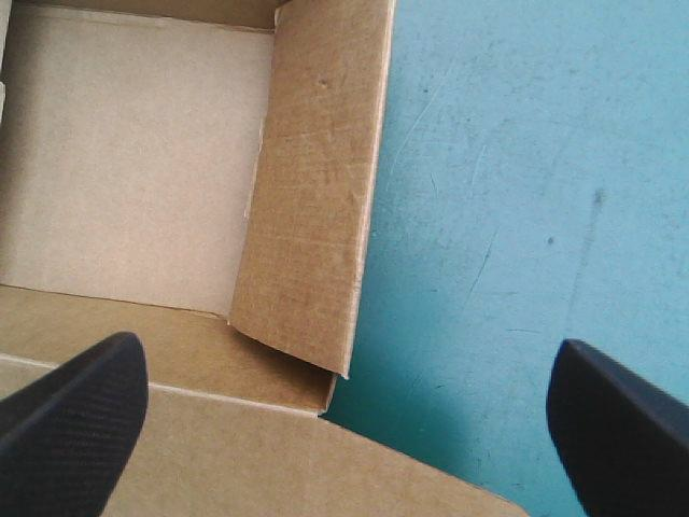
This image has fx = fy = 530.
Prompt: How far is the box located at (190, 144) from the fingertips, broken down into sideways, up-down and forward-back (cm)? Reply in plain English.
Response: In the tool frame, the box is offset from the fingertips by 9.7 cm to the left, 0.8 cm up and 22.5 cm forward.

